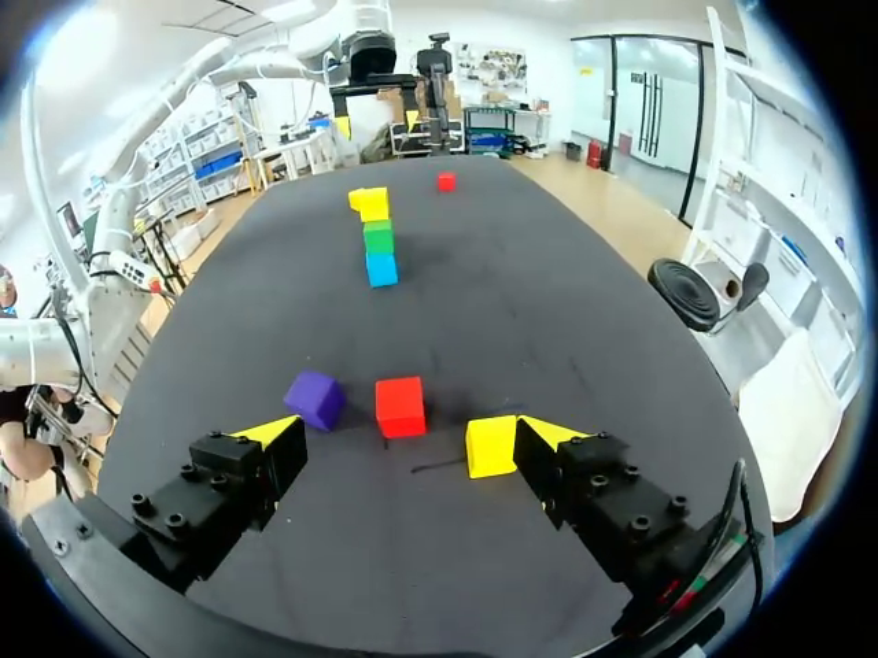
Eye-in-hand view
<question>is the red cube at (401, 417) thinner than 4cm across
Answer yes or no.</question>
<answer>Yes.</answer>
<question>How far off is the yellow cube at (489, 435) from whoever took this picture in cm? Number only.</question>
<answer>15.3</answer>
